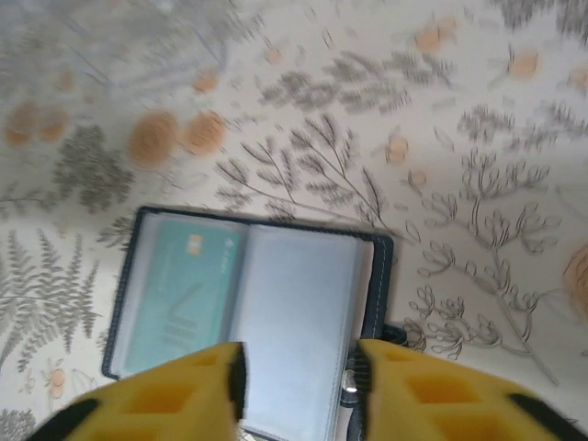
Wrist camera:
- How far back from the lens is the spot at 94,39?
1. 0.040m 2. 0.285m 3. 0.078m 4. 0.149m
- 2
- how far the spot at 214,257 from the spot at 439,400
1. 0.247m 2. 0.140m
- 2
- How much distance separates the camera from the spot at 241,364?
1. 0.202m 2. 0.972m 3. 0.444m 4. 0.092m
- 4
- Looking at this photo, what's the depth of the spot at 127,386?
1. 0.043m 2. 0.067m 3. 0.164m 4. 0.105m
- 2
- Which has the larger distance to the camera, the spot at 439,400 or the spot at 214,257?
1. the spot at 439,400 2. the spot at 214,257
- 2
